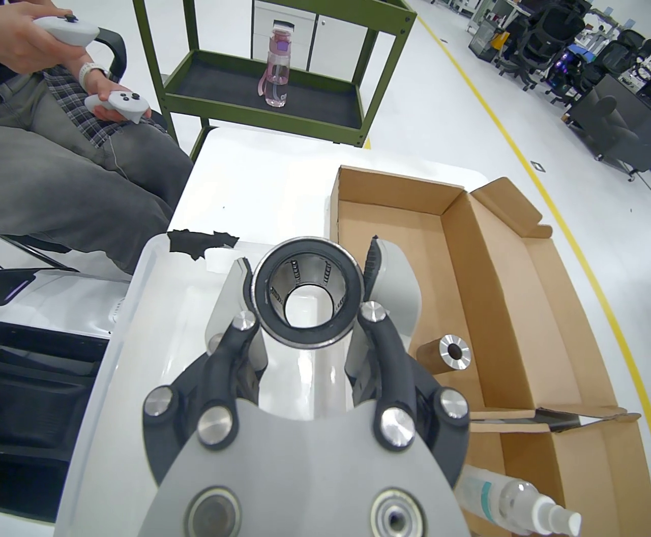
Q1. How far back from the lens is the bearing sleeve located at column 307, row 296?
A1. ~32.8 centimeters

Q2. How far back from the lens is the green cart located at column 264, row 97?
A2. ~86.3 centimeters

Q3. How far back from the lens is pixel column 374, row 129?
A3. ~161.4 centimeters

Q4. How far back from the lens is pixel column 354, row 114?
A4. ~91.1 centimeters

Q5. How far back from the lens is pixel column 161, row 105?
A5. ~72.2 centimeters

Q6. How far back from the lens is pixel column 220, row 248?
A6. ~24.5 centimeters

